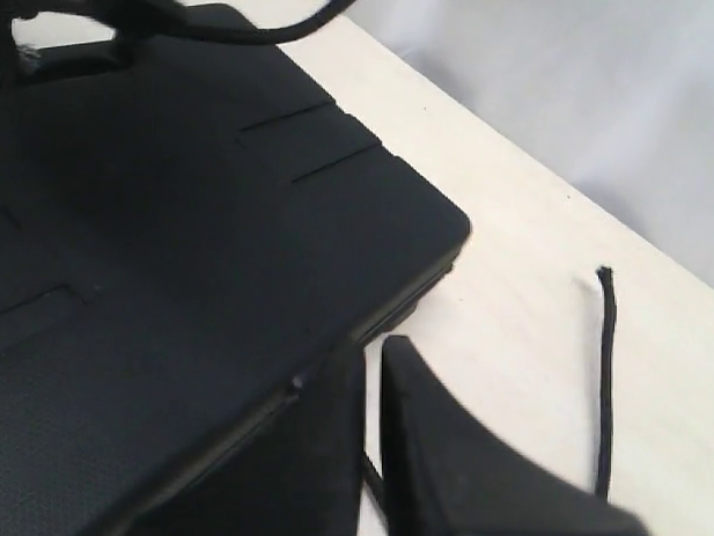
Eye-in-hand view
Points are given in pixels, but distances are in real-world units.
**Question:** Let me check the distance from the point at <162, 302> to the point at <216, 82>.
**Answer:** 14.1 centimeters

**Question:** What's the z-distance of the point at <304, 159> from the camera?
**Answer:** 28.2 centimeters

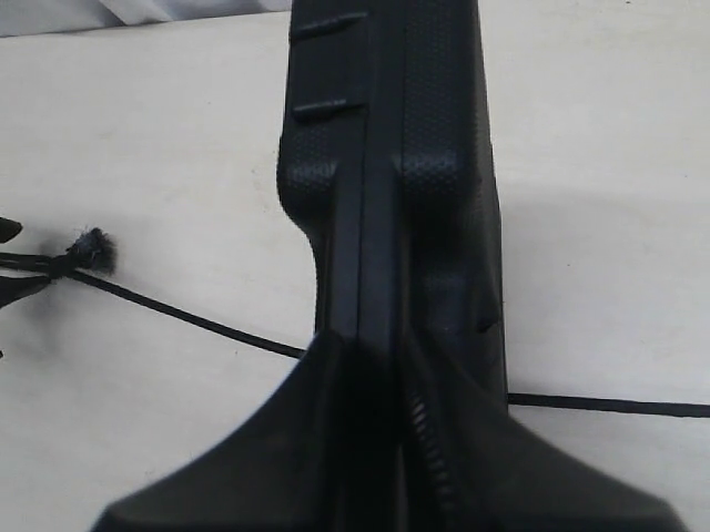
**Question:** Let me check the distance from the point at <31, 370> to the point at <649, 267>.
**Answer:** 43.0 centimeters

**Question:** What's the z-distance of the point at <649, 267> from the camera?
**Answer:** 29.8 centimeters

